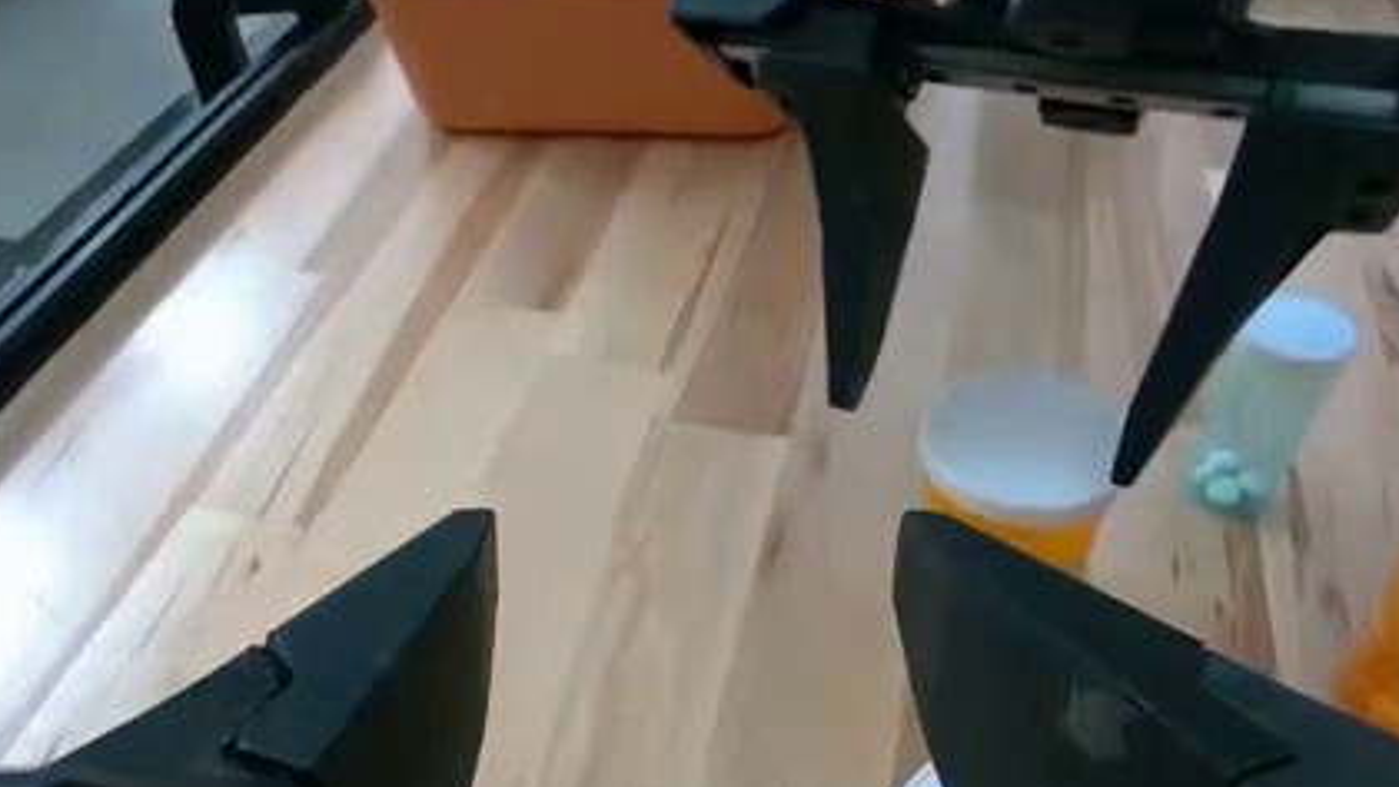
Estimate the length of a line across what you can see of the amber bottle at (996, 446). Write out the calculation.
Actual size: about 4.2 cm
Edges: (929, 420), (1115, 492)
Apparent size = sqrt((1115 - 929)^2 + (492 - 420)^2) = 199 px
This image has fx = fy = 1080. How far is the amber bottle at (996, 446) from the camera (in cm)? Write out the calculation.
Distance = focal length * actual size / apparent size = 1080 * 4.2 / 199 = 22.8 cm
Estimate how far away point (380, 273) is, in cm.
41.6
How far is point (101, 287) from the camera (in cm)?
42.1
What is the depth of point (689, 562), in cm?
30.3
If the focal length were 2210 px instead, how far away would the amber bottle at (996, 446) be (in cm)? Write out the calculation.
Distance = focal length * actual size / apparent size = 2210 * 4.2 / 199 = 46.6 cm
